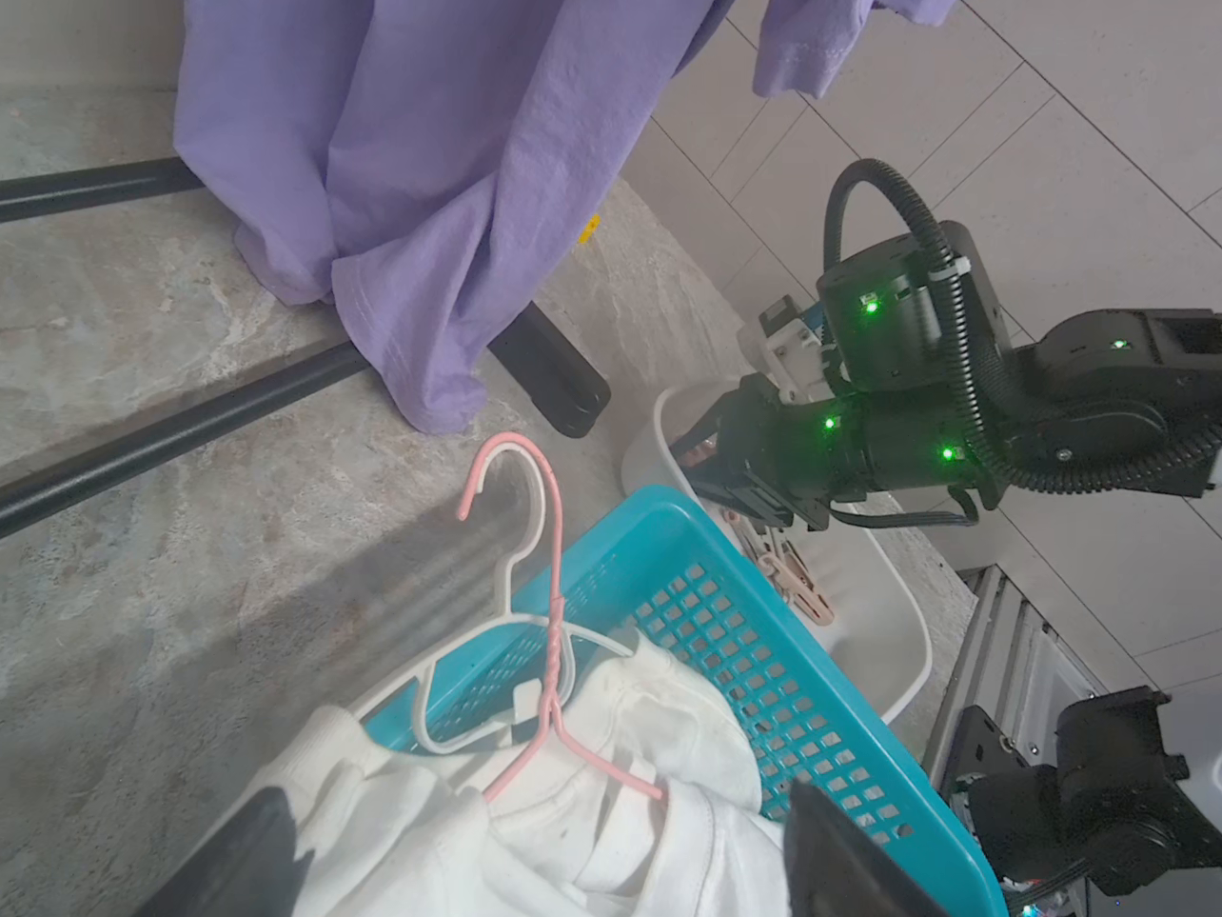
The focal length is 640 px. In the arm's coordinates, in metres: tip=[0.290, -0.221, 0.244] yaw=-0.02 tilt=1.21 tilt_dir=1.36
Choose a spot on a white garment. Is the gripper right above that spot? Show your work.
White garment: at (483, 911)
Where the gripper would land: (362, 892)
Offset right in the image ≈ 0.040 m
Offset up in the image ≈ -0.001 m
Image right, in the arm's axes = (cos(yaw), sin(yaw)) = (cos(-0.02), sin(-0.02)) = (1.000, -0.020)
Image up, in the arm's axes = (-sin(yaw), cos(yaw)) = (0.020, 1.000)
Move = offset right × image right + offset up × image up = 0.040 × (1.000, -0.020) + (-0.001) × (0.020, 1.000) = (0.040, -0.002) m
Goal = tip + move = (0.290, -0.221) + (0.040, -0.002) = (0.330, -0.223) m
Length of the move = √(0.040² + (-0.002)²) = 0.040 m
Lined up (within 0.02 m)? 0.040 ≥ 0.02, so no
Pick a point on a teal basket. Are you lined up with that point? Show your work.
Teal basket: at (655, 570)
Where the gripper would land: (362, 892)
Offset right in the image ≈ 0.153 m
Offset up in the image ≈ 0.155 m
Image right, in the arm's axes = (cos(yaw), sin(yaw)) = (cos(-0.02), sin(-0.02)) = (1.000, -0.020)
Image up, in the arm's axes = (-sin(yaw), cos(yaw)) = (0.020, 1.000)
Move = offset right × image right + offset up × image up = 0.153 × (1.000, -0.020) + 0.155 × (0.020, 1.000) = (0.156, 0.152) m
Goal = tip + move = (0.290, -0.221) + (0.156, 0.152) = (0.446, -0.069) m
Length of the move = √(0.156² + 0.152²) = 0.218 m
Lined up (within 0.02 m)? 0.218 ≥ 0.02, so no
